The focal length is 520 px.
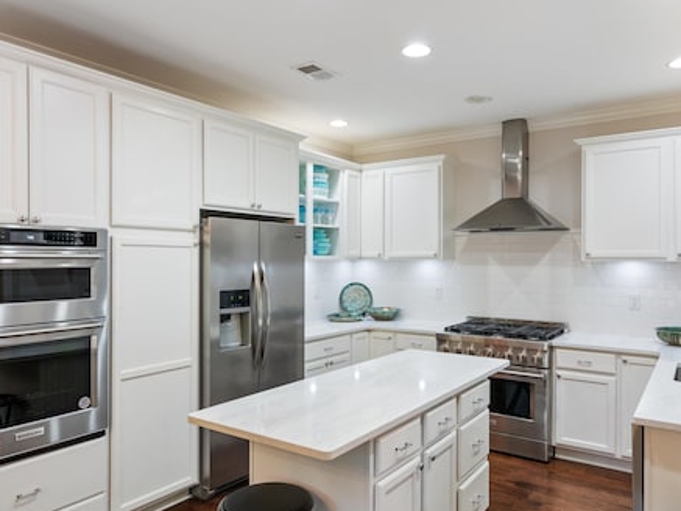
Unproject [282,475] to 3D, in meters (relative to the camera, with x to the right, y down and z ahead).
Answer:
(-0.22, 0.87, 2.02)

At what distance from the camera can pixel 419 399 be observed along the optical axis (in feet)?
6.98

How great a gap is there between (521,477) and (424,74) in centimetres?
285

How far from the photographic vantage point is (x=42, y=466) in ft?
8.22

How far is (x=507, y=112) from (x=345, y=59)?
1.75 m

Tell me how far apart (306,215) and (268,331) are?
140 centimetres

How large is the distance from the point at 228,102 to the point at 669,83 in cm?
320

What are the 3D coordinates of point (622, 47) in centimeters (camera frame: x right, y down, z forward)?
(163, -120, 294)

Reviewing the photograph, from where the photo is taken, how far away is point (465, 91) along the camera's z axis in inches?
148

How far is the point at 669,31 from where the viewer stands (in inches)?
107

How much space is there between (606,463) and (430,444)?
227cm

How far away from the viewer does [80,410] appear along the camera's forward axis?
266cm

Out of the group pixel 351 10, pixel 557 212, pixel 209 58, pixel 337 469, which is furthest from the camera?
pixel 557 212

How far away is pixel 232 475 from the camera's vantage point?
132 inches

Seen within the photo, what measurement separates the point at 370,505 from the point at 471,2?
2.26 meters

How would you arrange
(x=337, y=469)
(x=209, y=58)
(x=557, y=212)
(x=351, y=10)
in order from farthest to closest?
(x=557, y=212) > (x=209, y=58) > (x=351, y=10) > (x=337, y=469)

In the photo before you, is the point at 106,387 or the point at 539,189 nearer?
the point at 106,387

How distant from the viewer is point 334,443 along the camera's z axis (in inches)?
64.4

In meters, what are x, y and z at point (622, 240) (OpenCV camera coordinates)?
(2.13, -0.11, 3.81)

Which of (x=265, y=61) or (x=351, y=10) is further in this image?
(x=265, y=61)

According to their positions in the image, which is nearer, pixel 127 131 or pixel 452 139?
pixel 127 131

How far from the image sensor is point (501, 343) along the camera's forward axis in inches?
155

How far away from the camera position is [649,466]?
77.2 inches
